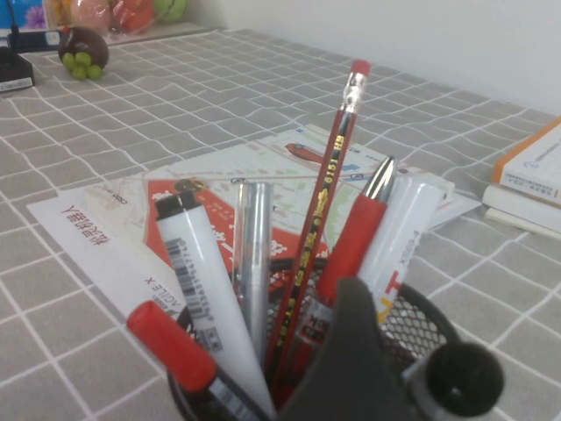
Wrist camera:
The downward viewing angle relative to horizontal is 29 deg.
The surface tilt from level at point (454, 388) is 47 deg.
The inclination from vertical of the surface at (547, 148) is 89 deg.
